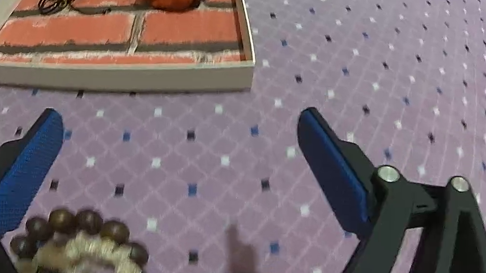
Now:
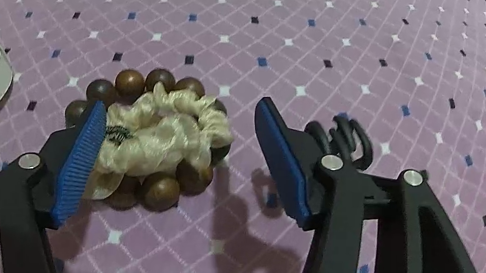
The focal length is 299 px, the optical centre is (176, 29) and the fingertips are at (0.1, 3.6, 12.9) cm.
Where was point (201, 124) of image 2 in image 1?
out of view
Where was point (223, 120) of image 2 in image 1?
out of view
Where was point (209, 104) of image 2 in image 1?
[126, 256]
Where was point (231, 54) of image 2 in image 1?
[161, 182]
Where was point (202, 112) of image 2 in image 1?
[119, 264]
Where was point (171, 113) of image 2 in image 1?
[92, 262]
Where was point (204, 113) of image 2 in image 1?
[120, 265]
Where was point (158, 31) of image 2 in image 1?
[93, 154]
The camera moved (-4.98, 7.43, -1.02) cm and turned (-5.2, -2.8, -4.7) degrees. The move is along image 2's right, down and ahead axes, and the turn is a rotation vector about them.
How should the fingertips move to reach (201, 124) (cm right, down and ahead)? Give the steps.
Match in image 1: out of view, so can't triangulate
Estimated depth ≈ 14.1 cm
Right of the camera = (x - centre x) × depth / focal length = (201 - 176) × 14.1 / 299 = 1.2 cm
Down from the camera = (y - centre y) × depth / focal length = (124 - 29) × 14.1 / 299 = 4.5 cm
Offset = (right, down, depth) - fingertips = (1.2, 4.5, 14.1) - (0.1, 3.6, 12.9) = (1.1, 0.9, 1.2) cm
Would closing now pinch that exact spot? maybe
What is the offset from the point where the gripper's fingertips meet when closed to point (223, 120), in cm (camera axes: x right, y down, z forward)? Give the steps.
Match in image 1: out of view, so can't triangulate
Estimated depth ≈ 14.2 cm
Right of the camera ≈ 2.3 cm
Down from the camera ≈ 4.5 cm
Offset = (right, down, depth) - fingertips = (2.3, 4.5, 14.2) - (0.1, 3.6, 12.9) = (2.2, 0.9, 1.3) cm
Would closing now pinch that exact spot? maybe
